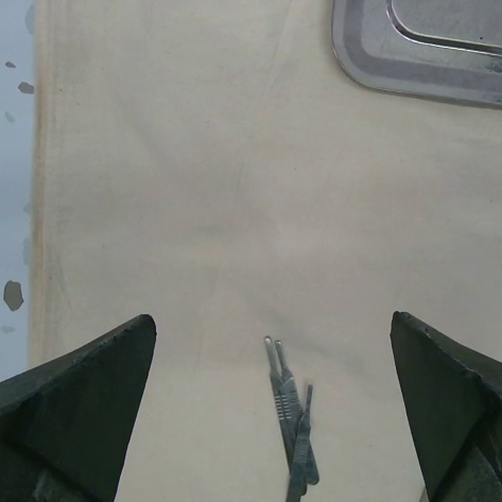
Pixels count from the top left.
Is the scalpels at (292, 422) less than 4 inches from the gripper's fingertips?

no

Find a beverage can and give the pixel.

not in view

